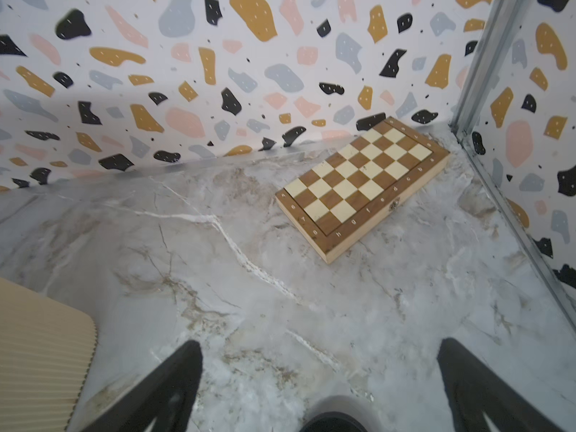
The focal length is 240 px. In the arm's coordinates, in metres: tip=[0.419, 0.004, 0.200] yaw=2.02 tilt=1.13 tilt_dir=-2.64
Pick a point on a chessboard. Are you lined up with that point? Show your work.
Chessboard: at (361, 183)
Where the gripper would land if it went straight down: (342, 391)
Offset right in the image ≈ 0.039 m
Offset up in the image ≈ 0.223 m
Image right, in the arm's axes = (cos(yaw), sin(yaw)) = (cos(2.02), sin(2.02)) = (-0.434, 0.901)
Image up, in the arm's axes = (-sin(yaw), cos(yaw)) = (-0.901, -0.434)
Move = offset right * image right + offset up * image up = 0.039 * (-0.434, 0.901) + 0.223 * (-0.901, -0.434) = (-0.218, -0.062) m
Goal = tip + move = (0.419, 0.004) + (-0.218, -0.062) = (0.201, -0.058) m
Distance to move = sqrt((-0.218)^2 + (-0.062)^2) = 0.227 m
Lined up (within 0.02 m)? 0.227 >= 0.02, so no
